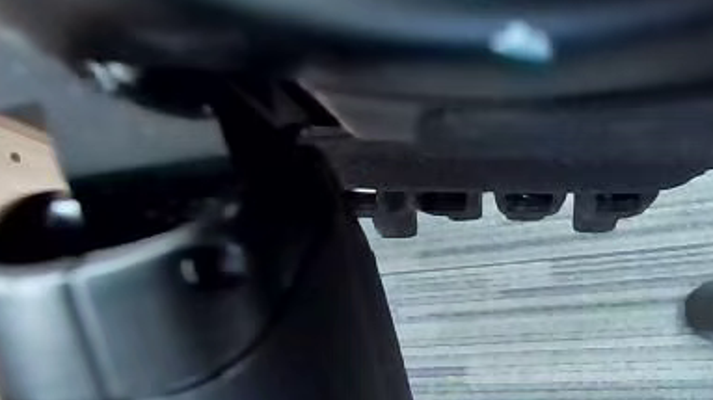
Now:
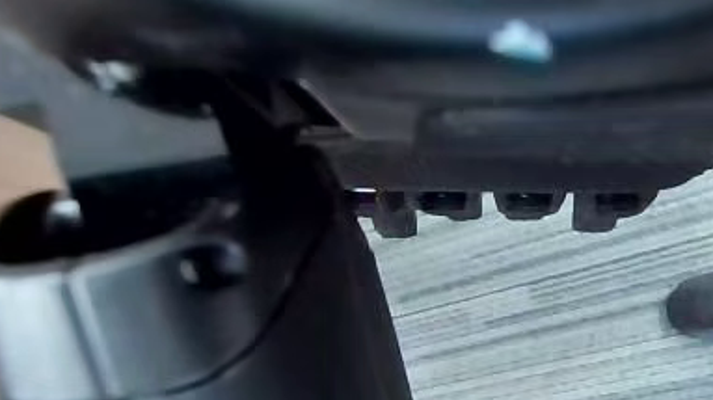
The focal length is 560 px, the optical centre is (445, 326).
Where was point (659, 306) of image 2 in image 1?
[679, 302]
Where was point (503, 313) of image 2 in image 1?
[521, 285]
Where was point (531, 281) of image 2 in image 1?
[555, 258]
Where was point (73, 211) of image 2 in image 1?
on the gripper
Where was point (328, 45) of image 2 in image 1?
on the gripper
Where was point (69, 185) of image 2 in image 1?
on the gripper
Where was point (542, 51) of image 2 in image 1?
on the gripper
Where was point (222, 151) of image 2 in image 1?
on the gripper
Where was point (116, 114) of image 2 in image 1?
on the gripper
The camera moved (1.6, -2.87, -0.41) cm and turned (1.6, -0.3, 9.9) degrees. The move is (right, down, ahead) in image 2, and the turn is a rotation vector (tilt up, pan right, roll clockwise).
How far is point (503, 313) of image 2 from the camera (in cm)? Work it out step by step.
In image 1: (521, 285)
Lens distortion: small
Without the rotation = (521, 285) rotated by (-1.6, 0.3, -9.9) degrees = (517, 288)
Disparity in y = 288 − 313 = -25 px
Pixels from centre = 288 − 326 = -38 px
Depth = (focal length × move down − pixels from centre × move ahead) / disparity = (560 × (-2.87) − (-38) × (-0.41)) / (-25) = (-1607.2 − 15.58) / (-25) = -1622.78 / (-25) = 64.9 cm
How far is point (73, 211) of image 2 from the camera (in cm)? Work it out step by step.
In image 1: it moves with the camera, so can't triangulate
Estimated depth ≈ 5.5 cm
